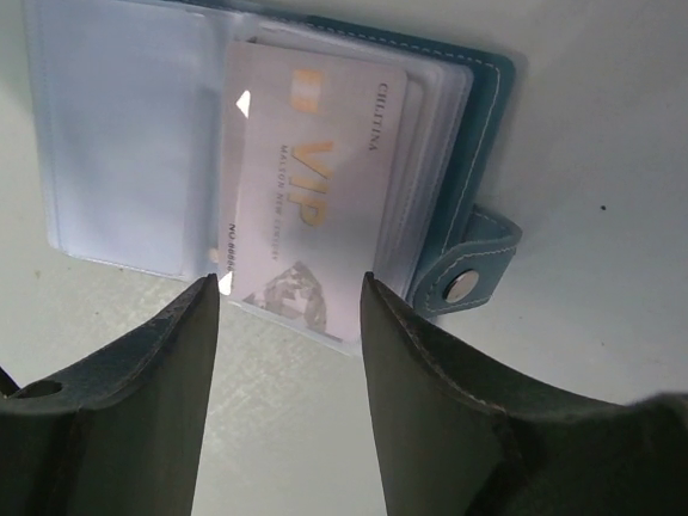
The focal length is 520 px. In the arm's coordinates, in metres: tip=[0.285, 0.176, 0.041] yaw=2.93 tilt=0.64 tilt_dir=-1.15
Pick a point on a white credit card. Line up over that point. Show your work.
White credit card: at (312, 104)
Where the gripper would land: (306, 267)
Error right in the picture ≈ 0.001 m
Error up in the picture ≈ 0.050 m
Picture right, in the arm's axes = (cos(yaw), sin(yaw)) = (cos(2.93), sin(2.93)) = (-0.978, 0.210)
Picture up, in the arm's axes = (-sin(yaw), cos(yaw)) = (-0.210, -0.978)
Move = error right · picture right + error up · picture up = 0.001 · (-0.978, 0.210) + 0.050 · (-0.210, -0.978) = (-0.011, -0.049) m
New position = tip + move = (0.285, 0.176) + (-0.011, -0.049) = (0.274, 0.127) m
Length of the move = √((-0.011)² + (-0.049)²) = 0.050 m
Lined up before moving (within 0.02 m)? 0.050 ≥ 0.02, so no
